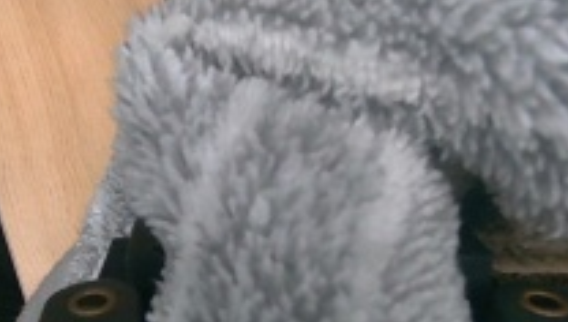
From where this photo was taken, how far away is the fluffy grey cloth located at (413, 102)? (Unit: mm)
76 mm

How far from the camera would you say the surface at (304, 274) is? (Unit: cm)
6.9 cm

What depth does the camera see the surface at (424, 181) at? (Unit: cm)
7.5 cm

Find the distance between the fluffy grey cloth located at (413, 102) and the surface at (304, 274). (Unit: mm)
26 mm

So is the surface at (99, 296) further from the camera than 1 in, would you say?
yep

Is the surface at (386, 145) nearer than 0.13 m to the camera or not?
yep

